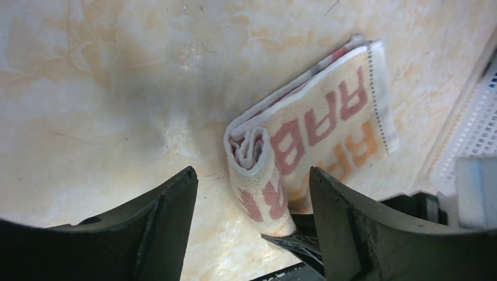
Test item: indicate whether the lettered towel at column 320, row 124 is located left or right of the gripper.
right
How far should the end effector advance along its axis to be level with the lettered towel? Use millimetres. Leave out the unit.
76
